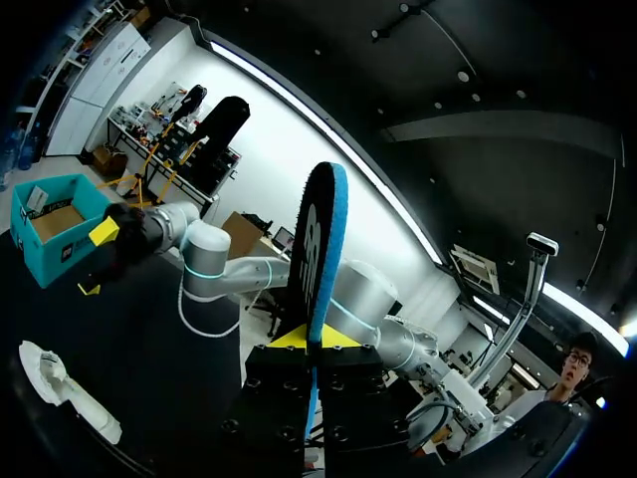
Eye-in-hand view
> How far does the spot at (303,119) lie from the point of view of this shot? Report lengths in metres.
2.92m
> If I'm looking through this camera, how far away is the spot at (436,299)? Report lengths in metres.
4.48m
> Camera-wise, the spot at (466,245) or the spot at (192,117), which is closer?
the spot at (192,117)
